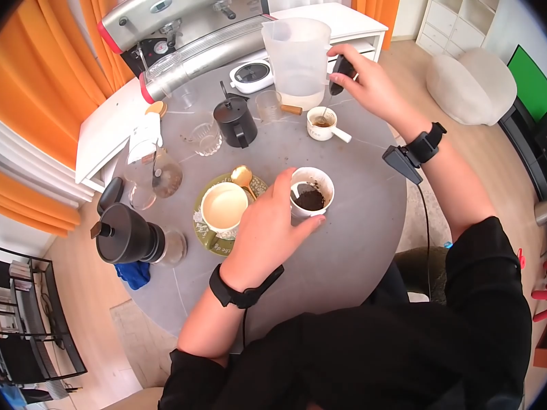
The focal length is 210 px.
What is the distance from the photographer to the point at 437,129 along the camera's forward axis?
0.706 ft

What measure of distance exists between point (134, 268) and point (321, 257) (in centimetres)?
37.7

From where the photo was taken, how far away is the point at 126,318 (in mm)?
981

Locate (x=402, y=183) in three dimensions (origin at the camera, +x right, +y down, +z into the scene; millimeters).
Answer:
(274, -47, 388)

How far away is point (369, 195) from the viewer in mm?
396

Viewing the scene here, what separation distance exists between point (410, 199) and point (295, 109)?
942mm

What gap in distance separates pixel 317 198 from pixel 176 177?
31.7cm

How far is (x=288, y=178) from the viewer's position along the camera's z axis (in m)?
0.266

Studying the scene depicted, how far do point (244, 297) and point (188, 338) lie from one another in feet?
0.442

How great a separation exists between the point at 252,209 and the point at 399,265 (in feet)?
1.756

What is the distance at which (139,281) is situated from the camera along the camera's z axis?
0.368 metres

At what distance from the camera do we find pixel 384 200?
38.9cm

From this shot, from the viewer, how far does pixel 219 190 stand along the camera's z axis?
368mm

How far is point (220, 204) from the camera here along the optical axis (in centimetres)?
40.8

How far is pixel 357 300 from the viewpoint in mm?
342

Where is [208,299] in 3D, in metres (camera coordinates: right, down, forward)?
(-0.087, 0.127, 0.255)

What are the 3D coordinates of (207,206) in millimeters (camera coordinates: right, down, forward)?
(-119, 3, 371)
